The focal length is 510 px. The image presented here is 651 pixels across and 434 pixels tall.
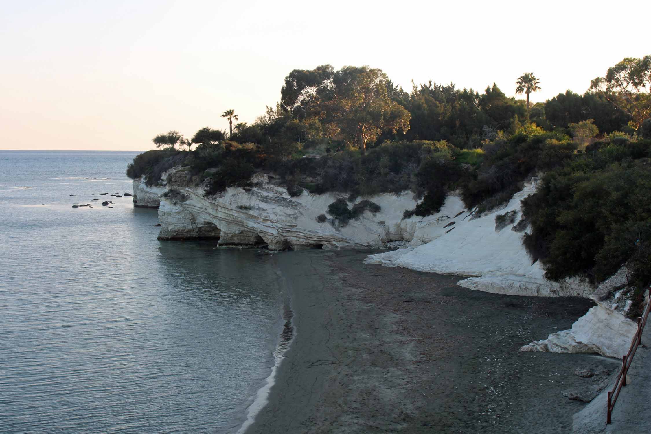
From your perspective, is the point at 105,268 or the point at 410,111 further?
the point at 410,111

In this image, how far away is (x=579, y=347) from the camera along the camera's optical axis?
14391mm

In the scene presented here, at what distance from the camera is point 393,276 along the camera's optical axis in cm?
2650

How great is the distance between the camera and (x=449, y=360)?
14922mm

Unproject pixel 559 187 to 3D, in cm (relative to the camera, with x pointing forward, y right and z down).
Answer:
(2322, 1074, -134)

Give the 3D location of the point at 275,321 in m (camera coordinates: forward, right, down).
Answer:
(20.58, -2.02, 4.26)

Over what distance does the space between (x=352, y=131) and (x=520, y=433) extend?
43.8 metres

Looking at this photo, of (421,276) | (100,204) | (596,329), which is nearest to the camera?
(596,329)

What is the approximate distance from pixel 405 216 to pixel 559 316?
62.8 ft

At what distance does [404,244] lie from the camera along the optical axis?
35812mm

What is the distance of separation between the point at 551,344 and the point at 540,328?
7.89 feet

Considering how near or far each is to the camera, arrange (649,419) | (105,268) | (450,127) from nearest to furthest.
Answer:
1. (649,419)
2. (105,268)
3. (450,127)

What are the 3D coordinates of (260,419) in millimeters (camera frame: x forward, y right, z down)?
(12352, -1587, 4937)

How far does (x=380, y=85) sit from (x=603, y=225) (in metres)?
37.6

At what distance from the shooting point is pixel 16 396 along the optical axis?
46.0ft

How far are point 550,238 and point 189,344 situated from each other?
15493 mm

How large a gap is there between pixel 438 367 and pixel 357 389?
263 cm

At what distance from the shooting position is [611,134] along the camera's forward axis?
32.2 meters

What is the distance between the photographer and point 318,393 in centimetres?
1341

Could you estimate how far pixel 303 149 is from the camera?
4916cm

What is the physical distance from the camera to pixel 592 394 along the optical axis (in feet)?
38.5

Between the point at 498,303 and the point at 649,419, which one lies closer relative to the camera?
the point at 649,419

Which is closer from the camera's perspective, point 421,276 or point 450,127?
point 421,276
